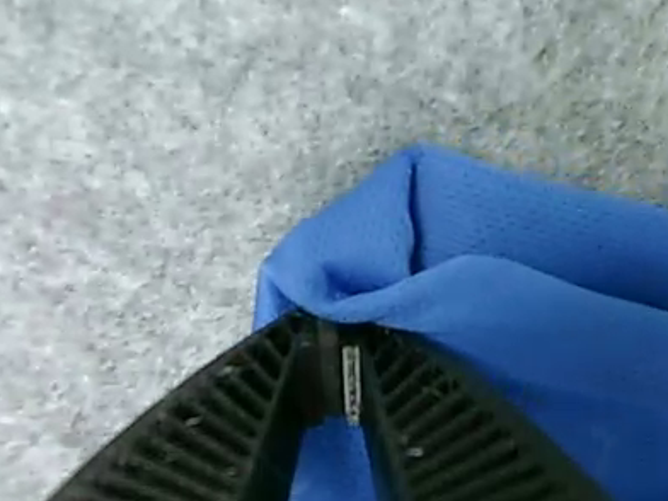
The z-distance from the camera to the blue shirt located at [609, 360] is 11.5cm.
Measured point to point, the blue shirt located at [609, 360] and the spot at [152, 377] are 7.0cm apart.
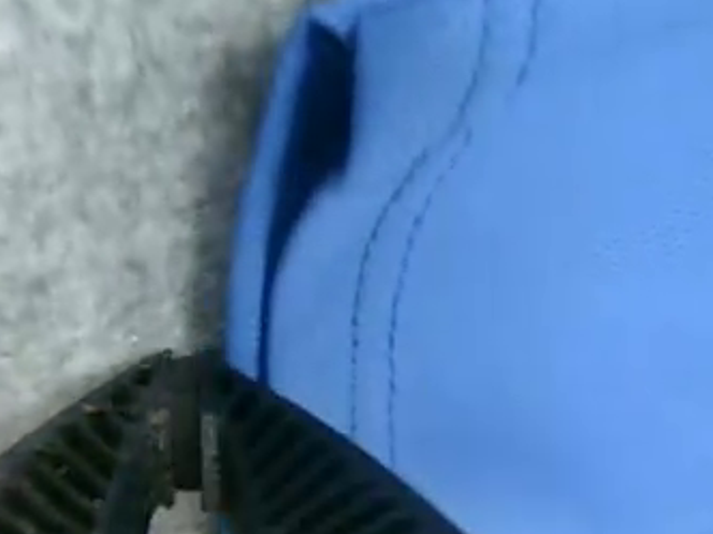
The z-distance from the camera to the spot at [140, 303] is 11.2cm.
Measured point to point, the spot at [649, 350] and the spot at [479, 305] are 3.1cm apart.
